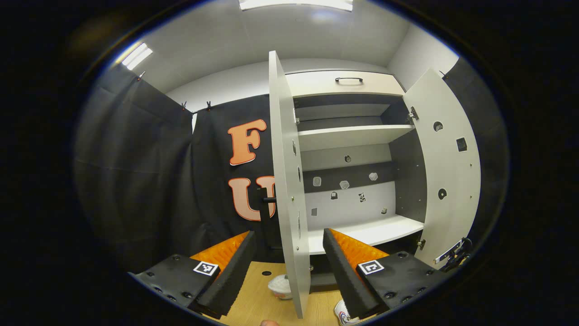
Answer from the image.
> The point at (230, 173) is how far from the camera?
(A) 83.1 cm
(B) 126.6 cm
A
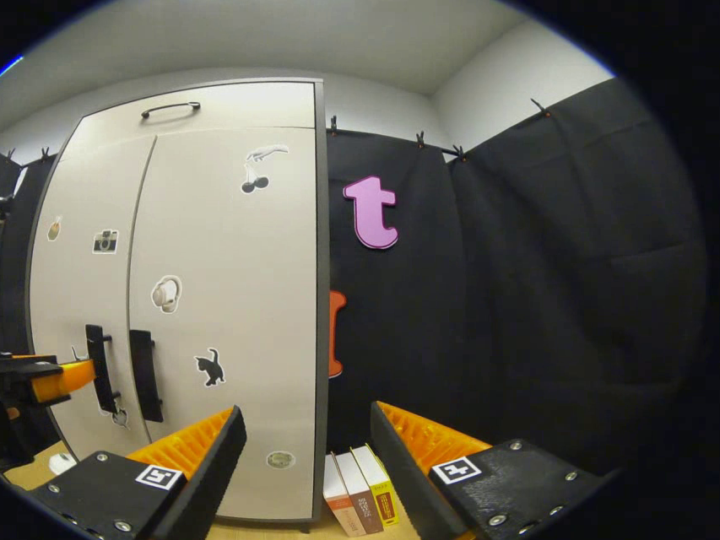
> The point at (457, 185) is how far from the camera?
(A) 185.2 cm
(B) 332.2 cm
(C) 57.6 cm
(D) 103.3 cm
D
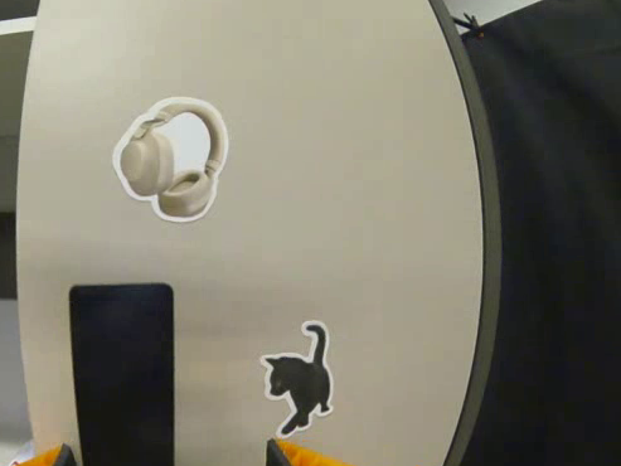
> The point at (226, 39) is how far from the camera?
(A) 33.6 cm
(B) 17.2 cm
B
